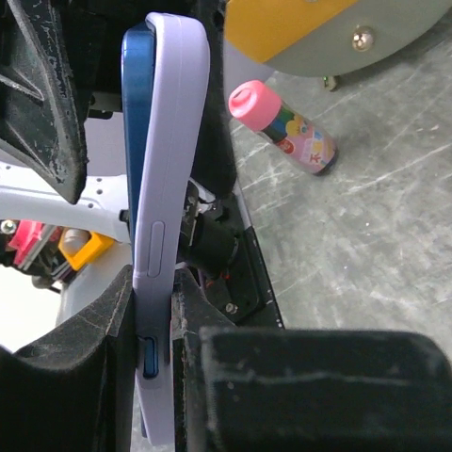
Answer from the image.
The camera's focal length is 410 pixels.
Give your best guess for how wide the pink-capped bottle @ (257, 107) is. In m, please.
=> That'd be about 0.037 meters.
